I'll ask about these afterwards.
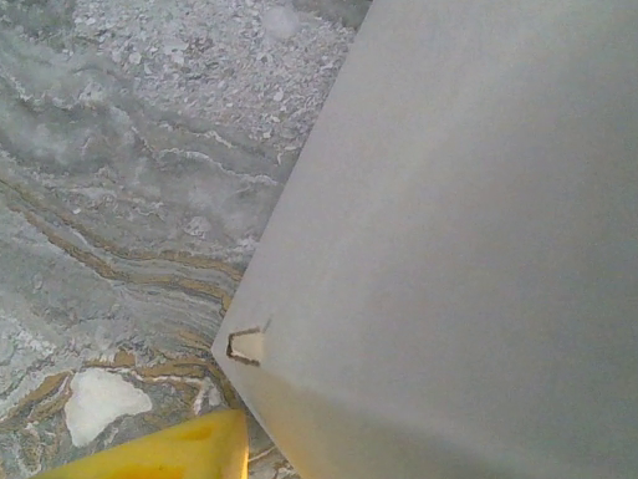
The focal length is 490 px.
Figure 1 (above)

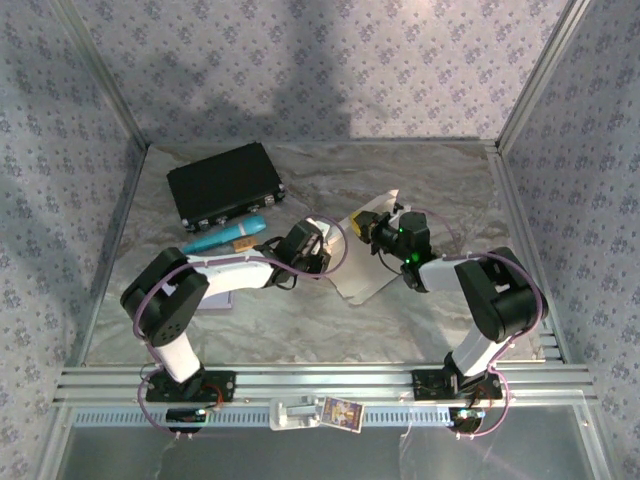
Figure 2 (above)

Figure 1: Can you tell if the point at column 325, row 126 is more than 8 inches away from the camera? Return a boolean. False
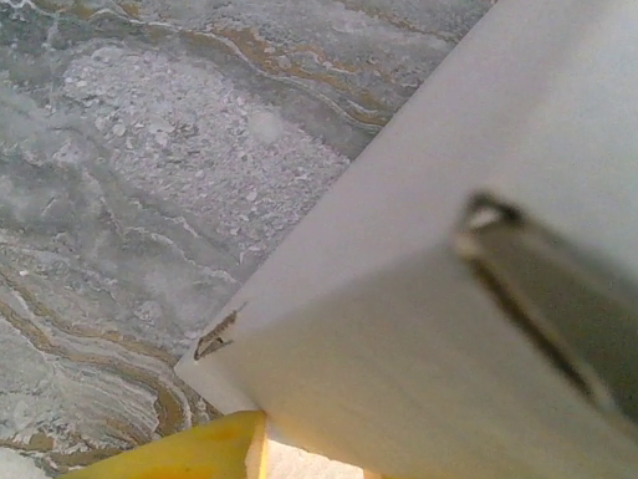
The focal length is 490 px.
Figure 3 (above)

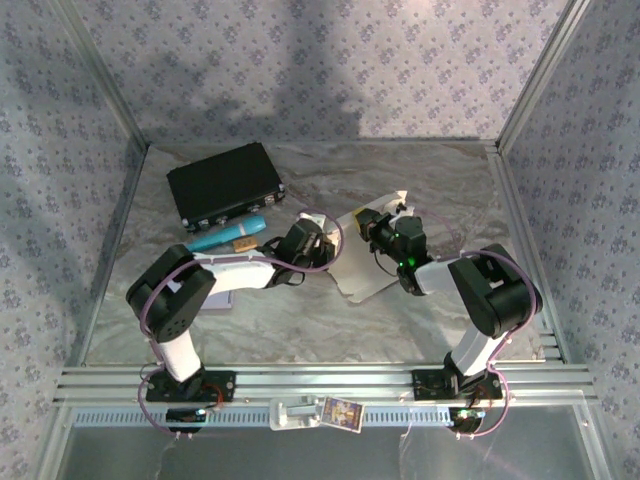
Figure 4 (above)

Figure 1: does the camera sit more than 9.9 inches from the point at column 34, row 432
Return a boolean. False
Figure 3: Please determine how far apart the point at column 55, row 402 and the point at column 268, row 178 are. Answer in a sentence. The point at column 268, row 178 lies at a distance from the point at column 55, row 402 of about 3.5 inches.
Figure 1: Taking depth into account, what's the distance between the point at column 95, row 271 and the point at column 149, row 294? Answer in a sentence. The distance separating the point at column 95, row 271 and the point at column 149, row 294 is roughly 0.6 inches.
